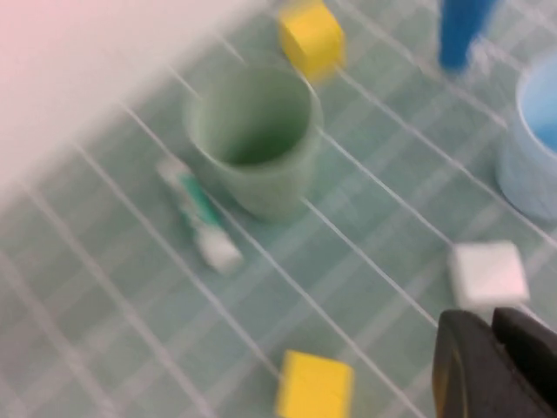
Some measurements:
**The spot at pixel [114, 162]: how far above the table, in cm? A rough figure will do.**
0cm

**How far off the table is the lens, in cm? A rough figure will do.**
35cm

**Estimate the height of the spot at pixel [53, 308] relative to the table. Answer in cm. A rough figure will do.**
0cm

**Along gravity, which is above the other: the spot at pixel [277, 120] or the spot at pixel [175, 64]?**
the spot at pixel [277, 120]

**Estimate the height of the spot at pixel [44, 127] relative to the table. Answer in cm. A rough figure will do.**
5cm

